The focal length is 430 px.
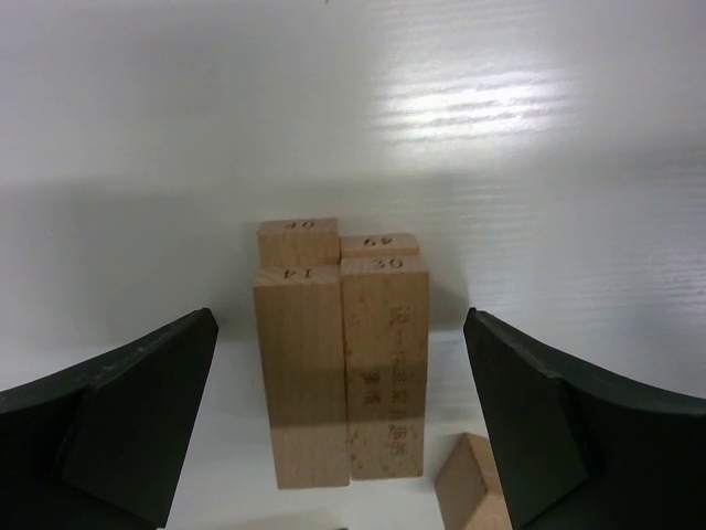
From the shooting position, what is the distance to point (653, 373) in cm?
16.8

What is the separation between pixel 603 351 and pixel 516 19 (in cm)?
12.1

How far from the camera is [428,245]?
0.481 ft

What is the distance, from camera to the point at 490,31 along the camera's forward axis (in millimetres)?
125

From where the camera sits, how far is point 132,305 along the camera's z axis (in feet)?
0.49

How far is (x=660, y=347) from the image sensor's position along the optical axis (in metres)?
0.16

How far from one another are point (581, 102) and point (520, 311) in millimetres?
72

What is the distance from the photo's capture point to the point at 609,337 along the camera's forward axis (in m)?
0.16

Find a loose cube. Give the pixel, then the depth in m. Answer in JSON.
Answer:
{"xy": [469, 486], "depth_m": 0.159}

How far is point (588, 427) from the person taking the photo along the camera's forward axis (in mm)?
70

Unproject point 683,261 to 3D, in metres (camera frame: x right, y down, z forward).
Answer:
(0.116, -0.002, 0.152)

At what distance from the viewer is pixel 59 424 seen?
2.83 inches

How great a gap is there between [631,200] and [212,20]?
0.14 meters

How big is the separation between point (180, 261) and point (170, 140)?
0.128ft

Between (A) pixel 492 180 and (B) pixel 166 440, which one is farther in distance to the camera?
(A) pixel 492 180

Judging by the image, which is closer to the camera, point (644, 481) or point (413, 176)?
point (644, 481)

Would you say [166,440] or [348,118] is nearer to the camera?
[166,440]

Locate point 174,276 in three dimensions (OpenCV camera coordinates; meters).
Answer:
(-0.062, 0.004, 0.147)
